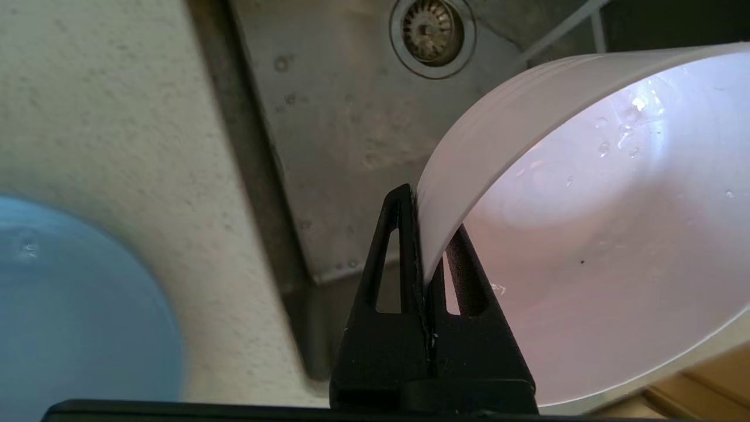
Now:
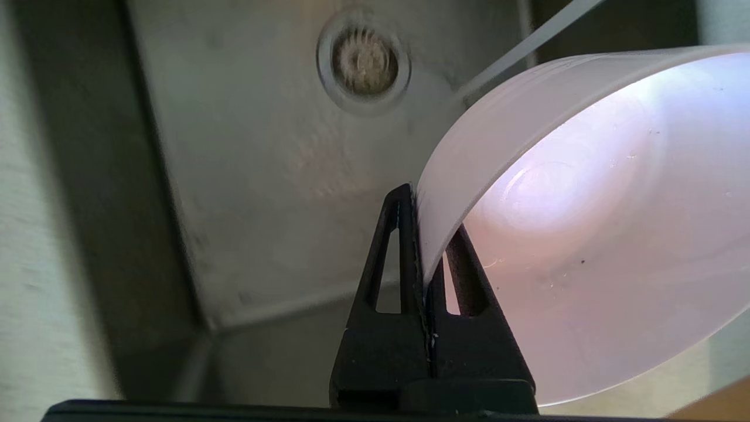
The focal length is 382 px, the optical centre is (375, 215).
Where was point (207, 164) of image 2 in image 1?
[302, 138]
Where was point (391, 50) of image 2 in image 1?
[458, 17]
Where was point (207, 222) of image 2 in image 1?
[305, 188]
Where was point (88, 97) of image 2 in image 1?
[229, 81]
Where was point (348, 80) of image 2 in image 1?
[417, 49]
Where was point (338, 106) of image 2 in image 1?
[411, 75]
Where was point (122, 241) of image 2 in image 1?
[263, 198]
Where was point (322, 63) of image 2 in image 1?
[394, 36]
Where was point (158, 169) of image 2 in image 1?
[263, 144]
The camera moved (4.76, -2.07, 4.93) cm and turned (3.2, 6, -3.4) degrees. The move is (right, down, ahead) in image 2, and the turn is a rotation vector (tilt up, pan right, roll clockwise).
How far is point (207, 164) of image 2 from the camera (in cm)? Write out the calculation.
Match in image 1: (302, 138)
Lens distortion: small
With the camera's turn undone = (302, 138) rotated by (-3.2, -6, 3.4) degrees = (265, 153)
Shift in x = 265 - 207 = 58 px
Pixels from centre = 265 - 375 = -110 px
Depth = (focal length · move right - pixels from centre · move ahead) / shift = (382 · 4.76 - (-110) · 4.93) / 58 = (1818.32 - (-542.3)) / 58 = 2360.62 / 58 = 40.7 cm
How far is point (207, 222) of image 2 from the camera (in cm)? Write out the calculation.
Match in image 1: (305, 188)
Lens distortion: small
With the camera's turn undone = (305, 188) rotated by (-3.2, -6, 3.4) degrees = (264, 204)
Shift in x = 264 - 207 = 57 px
Pixels from centre = 264 - 375 = -111 px
Depth = (focal length · move right - pixels from centre · move ahead) / shift = (382 · 4.76 - (-111) · 4.93) / 57 = (1818.32 - (-547.23)) / 57 = 2365.55 / 57 = 41.5 cm
